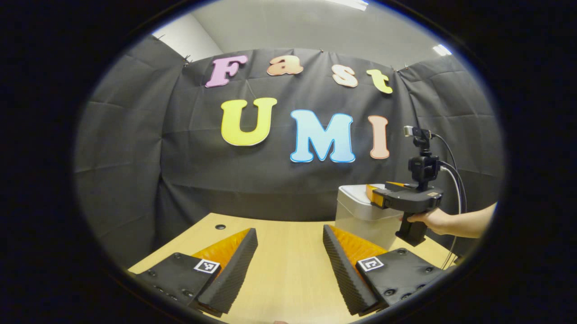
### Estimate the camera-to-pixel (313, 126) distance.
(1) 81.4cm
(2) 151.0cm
1

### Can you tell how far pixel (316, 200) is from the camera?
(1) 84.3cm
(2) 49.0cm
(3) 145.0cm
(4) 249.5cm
1

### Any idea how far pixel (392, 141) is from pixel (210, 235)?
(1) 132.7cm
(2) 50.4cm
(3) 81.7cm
1

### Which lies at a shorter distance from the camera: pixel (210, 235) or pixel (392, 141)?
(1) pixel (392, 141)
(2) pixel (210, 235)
2

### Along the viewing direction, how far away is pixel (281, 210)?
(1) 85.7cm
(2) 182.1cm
1

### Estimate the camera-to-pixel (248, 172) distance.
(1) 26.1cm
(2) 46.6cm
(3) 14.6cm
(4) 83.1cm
4

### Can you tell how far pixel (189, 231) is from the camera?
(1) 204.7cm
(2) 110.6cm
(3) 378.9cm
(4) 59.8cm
4

